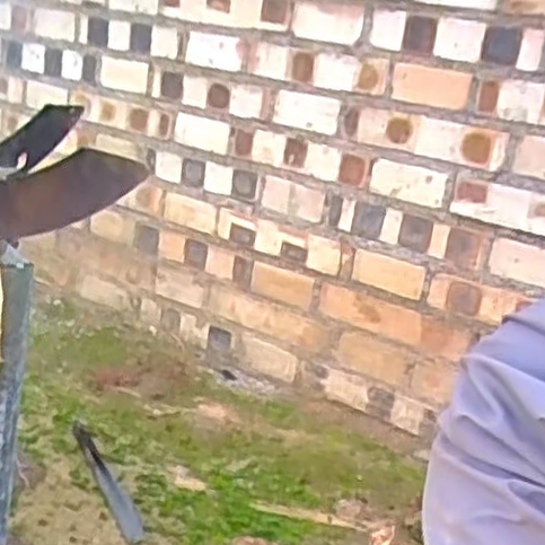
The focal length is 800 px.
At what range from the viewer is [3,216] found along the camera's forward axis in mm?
407

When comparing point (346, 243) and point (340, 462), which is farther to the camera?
point (346, 243)

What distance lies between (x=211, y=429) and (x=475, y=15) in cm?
67.6

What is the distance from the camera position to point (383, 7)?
1.144 meters

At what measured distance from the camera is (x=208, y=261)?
4.476 ft

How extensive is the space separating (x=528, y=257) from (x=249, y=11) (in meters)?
0.554

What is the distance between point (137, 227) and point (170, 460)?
1.718 ft

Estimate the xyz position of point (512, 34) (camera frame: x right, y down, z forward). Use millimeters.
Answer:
(314, -311, 1056)

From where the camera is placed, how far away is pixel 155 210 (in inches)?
55.74

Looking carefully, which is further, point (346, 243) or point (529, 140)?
point (346, 243)

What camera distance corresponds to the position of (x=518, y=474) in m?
0.289

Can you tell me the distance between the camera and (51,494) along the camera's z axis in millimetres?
943

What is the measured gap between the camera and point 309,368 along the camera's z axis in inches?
50.82

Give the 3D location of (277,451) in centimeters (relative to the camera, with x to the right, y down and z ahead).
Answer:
(0.6, 25.1, 111.7)

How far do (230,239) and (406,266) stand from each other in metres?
0.317

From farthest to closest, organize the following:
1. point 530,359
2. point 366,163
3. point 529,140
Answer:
1. point 366,163
2. point 529,140
3. point 530,359

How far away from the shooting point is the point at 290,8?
1191 mm

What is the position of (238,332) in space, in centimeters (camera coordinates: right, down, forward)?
(-5.7, 10.1, 135.3)

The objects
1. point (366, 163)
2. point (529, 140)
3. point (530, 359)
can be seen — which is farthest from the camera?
point (366, 163)

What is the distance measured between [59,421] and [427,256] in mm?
569

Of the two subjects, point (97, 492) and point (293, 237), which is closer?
point (97, 492)

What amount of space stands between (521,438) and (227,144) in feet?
3.448

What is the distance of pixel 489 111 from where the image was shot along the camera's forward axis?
1.083 meters
